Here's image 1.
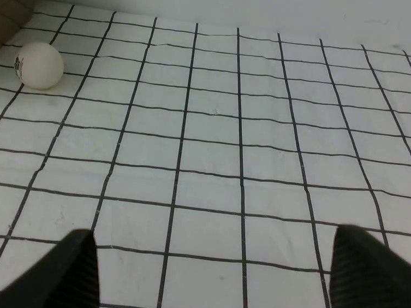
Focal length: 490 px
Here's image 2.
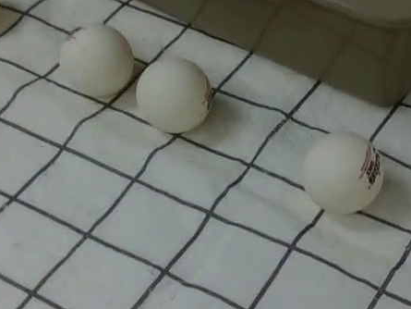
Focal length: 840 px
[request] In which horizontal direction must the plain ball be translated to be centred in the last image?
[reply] left
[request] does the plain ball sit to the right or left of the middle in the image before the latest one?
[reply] left
